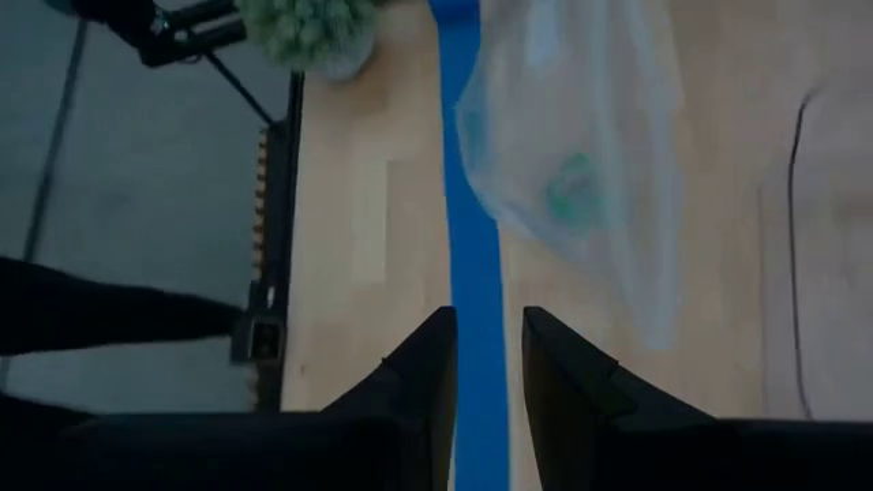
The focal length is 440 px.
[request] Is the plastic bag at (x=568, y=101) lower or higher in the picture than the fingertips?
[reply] higher
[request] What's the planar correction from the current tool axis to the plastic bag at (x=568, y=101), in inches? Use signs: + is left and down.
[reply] -4.7, -1.5
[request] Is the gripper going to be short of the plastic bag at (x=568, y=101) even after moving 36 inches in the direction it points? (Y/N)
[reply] N
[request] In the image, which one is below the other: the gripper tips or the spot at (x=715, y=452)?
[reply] the spot at (x=715, y=452)
